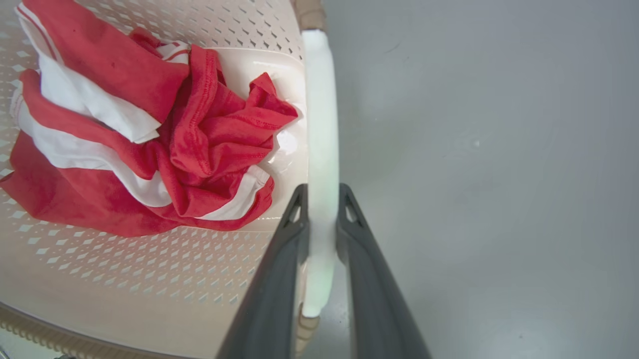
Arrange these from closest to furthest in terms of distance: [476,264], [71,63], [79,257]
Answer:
[71,63] < [79,257] < [476,264]

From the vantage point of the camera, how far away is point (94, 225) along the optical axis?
23.6cm

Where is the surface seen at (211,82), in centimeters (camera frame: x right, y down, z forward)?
(-9.6, -8.6, 22.3)

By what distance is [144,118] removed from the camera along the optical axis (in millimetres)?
193

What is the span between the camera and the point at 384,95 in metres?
0.276

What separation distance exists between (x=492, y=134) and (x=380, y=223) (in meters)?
0.159

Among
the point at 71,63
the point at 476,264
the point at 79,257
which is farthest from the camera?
the point at 476,264

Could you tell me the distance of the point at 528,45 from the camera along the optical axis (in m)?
0.239

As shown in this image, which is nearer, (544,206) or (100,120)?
(100,120)

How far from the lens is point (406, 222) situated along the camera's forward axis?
0.991ft

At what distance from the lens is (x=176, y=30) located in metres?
0.224

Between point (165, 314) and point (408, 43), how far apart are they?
0.335 metres

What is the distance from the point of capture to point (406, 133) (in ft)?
0.921

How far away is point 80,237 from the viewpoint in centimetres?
23.3

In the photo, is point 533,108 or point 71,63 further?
point 533,108

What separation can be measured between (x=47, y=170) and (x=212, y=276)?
18.1 centimetres

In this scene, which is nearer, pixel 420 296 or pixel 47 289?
pixel 47 289

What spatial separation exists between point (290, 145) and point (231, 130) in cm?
6.2

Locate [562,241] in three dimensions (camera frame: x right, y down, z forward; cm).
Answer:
(28.2, 7.4, 27.3)

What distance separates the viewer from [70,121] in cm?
18.5

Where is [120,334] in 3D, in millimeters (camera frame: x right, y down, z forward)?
(-132, 106, 160)

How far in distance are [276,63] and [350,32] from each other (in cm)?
9.3

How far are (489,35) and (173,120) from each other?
318 mm
